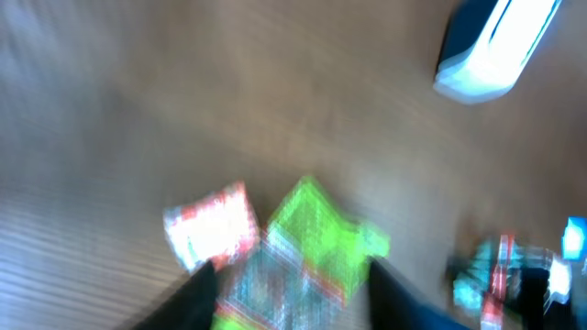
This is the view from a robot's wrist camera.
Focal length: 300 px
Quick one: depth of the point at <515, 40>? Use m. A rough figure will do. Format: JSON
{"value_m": 0.35}
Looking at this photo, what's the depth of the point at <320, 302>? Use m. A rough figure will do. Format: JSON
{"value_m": 0.32}
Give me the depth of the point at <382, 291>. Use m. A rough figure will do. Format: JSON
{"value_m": 0.08}
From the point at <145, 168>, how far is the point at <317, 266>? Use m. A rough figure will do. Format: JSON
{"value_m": 0.20}
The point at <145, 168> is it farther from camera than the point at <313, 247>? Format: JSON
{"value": false}
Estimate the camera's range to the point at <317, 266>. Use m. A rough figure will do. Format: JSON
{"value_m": 0.32}
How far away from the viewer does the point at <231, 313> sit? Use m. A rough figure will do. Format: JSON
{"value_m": 0.29}
